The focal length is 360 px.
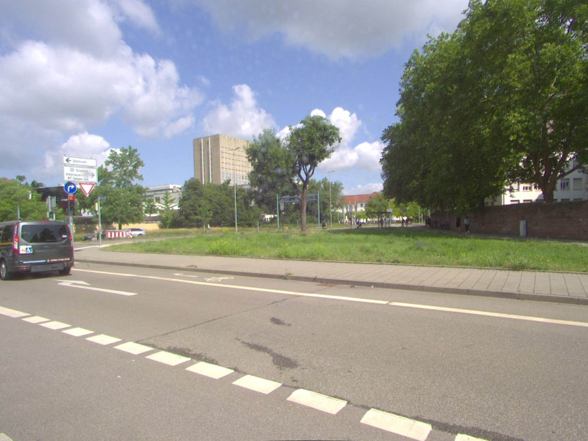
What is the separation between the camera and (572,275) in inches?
352

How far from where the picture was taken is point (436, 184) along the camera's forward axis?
35246mm

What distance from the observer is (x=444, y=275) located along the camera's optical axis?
9.71 metres

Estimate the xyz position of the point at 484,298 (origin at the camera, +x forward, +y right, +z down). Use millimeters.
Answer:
(7541, 4088, 1601)

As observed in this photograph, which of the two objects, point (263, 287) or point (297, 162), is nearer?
point (263, 287)

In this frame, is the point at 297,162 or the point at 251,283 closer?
the point at 251,283

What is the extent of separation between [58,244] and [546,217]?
1059 inches

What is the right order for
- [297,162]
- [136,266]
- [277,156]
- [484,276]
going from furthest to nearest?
[297,162], [277,156], [136,266], [484,276]

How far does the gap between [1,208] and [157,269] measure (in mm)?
45754

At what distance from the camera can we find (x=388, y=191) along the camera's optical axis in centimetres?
4885

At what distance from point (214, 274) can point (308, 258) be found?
3726 millimetres

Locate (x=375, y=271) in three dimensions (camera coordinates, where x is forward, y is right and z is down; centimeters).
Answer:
(1072, 245, 147)

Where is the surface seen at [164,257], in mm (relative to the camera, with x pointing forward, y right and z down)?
(16920, -5990, 1637)

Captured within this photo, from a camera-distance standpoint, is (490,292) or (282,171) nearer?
(490,292)

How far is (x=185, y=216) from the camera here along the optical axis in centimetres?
7684

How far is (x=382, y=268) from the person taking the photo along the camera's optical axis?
36.9 feet

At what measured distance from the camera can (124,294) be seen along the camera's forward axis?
27.9 feet

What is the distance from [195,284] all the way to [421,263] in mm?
7097

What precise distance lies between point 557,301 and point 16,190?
59554 mm

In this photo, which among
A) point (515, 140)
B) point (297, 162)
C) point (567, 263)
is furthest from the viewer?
point (297, 162)

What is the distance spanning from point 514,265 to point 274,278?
22.7ft

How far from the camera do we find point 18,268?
36.8ft

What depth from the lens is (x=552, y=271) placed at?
942 centimetres
